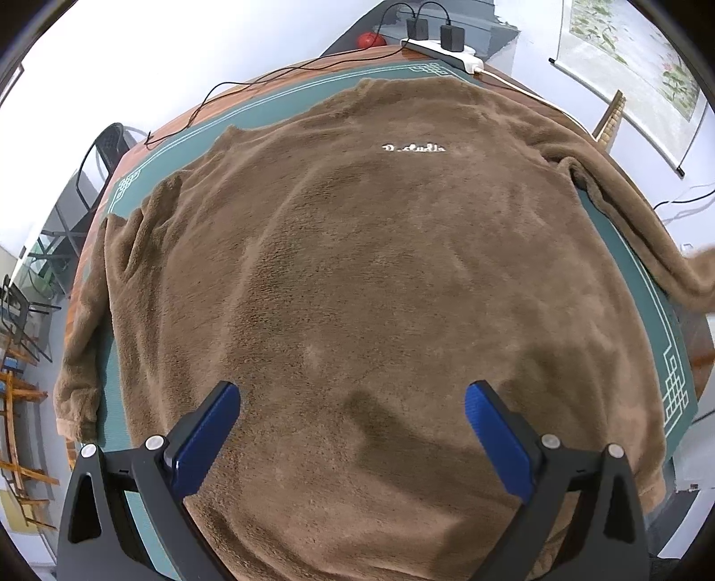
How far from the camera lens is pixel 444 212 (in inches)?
8.39

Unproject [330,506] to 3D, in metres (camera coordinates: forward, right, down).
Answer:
(0.142, -0.014, 0.130)

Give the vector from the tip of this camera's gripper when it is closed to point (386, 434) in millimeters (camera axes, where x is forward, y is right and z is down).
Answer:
(26, 22, 46)

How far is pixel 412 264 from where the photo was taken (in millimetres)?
199

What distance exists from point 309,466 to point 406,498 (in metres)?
0.07

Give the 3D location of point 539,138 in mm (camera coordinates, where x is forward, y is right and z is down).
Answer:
(216, 214, -190)

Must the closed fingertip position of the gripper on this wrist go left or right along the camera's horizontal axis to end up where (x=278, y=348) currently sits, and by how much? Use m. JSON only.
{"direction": "left", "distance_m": 0.052}

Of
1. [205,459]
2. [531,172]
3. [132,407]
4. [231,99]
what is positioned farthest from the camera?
[231,99]

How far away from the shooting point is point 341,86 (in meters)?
0.37

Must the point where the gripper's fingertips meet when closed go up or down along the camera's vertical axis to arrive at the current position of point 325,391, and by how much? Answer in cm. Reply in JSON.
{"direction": "down", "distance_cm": 2.2}

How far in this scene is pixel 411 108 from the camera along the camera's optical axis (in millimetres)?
274

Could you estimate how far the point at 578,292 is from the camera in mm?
172

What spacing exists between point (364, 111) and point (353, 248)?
8.16 inches

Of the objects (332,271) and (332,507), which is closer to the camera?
(332,507)

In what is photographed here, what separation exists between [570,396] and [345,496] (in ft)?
0.57

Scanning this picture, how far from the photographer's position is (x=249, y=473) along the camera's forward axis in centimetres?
15.5

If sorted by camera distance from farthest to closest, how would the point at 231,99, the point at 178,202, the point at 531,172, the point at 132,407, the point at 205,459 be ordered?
the point at 231,99, the point at 178,202, the point at 531,172, the point at 132,407, the point at 205,459

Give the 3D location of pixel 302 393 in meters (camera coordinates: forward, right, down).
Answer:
(0.174, -0.033, 0.059)

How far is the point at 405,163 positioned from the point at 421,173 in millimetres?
20

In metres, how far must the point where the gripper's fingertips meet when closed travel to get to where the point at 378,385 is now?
0.05

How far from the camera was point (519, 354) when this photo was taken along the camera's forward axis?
0.536 ft

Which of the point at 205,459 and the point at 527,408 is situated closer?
the point at 205,459

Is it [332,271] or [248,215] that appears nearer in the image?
[332,271]

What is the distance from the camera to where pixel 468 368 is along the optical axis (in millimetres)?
165

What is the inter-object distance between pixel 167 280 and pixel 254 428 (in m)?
0.17

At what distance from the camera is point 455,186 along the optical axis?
0.729ft

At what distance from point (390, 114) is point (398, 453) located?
1.136ft
